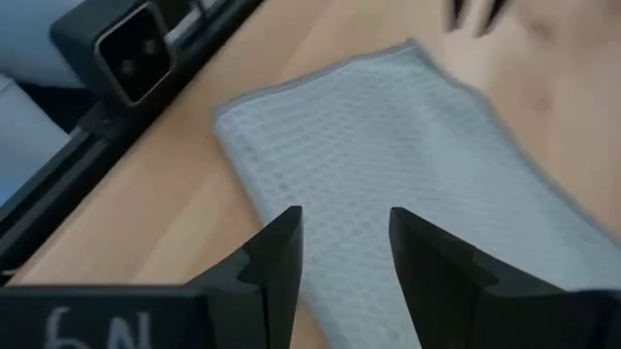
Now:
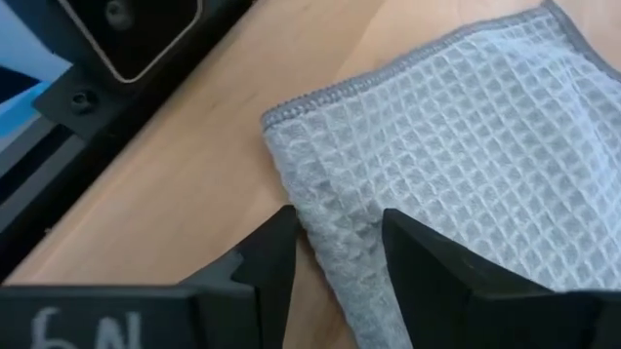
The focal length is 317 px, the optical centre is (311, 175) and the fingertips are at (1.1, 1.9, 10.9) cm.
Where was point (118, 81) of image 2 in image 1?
[127, 105]
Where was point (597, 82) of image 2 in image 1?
[440, 90]
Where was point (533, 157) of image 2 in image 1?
[395, 140]
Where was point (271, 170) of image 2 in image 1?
[221, 155]
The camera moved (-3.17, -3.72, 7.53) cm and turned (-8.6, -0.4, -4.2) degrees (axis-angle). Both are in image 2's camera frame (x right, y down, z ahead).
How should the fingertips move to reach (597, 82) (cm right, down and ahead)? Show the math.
In image 1: (440, 90)
Lens distortion: small
With the camera's turn undone = (440, 90) rotated by (8.6, 0.4, 4.2) degrees = (457, 47)
Disparity in x = 457 - 597 = -140 px
Pixels from centre = 457 - 311 = 146 px
Depth = (focal length · move right - pixels from centre · move ahead) / disparity = (317 · (-3.17) - 146 · 7.53) / (-140) = (-1004.89 - 1099.38) / (-140) = -2104.27 / (-140) = 15.0 cm
Right of the camera ≈ 13.7 cm
Down from the camera ≈ -4.5 cm
Offset = (right, down, depth) - fingertips = (13.7, -4.5, 15.0) - (1.1, 1.9, 10.9) = (12.6, -6.4, 4.1) cm
Between the fingers? no
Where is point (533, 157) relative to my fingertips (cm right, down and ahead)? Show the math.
In image 1: (395, 140)
Lens distortion: small
With the camera's turn undone = (395, 140) rotated by (8.6, 0.4, 4.2) degrees = (404, 97)
Disparity in x = 404 - 533 = -129 px
Pixels from centre = 404 - 311 = 93 px
Depth = (focal length · move right - pixels from centre · move ahead) / disparity = (317 · (-3.17) - 93 · 7.53) / (-129) = (-1004.89 - 700.29) / (-129) = -1705.18 / (-129) = 13.2 cm
Right of the camera ≈ 9.4 cm
Down from the camera ≈ -0.8 cm
Offset = (right, down, depth) - fingertips = (9.4, -0.8, 13.2) - (1.1, 1.9, 10.9) = (8.3, -2.7, 2.3) cm
Between the fingers? no
